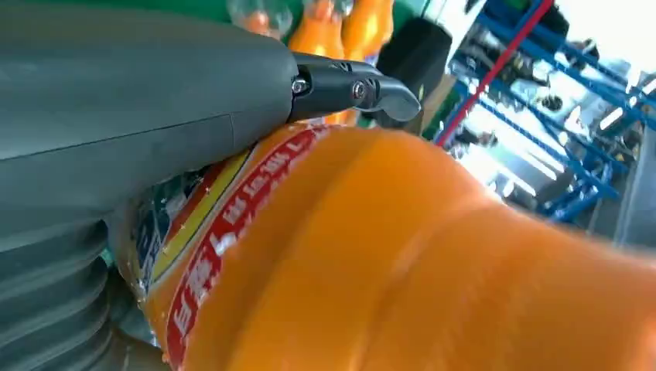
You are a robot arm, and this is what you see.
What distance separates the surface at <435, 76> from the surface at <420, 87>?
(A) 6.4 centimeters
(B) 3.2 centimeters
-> (A) 6.4 centimeters
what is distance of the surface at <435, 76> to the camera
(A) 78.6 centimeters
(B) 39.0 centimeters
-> (A) 78.6 centimeters
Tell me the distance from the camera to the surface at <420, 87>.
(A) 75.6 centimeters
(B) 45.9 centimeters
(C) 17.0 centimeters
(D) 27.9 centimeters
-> (A) 75.6 centimeters
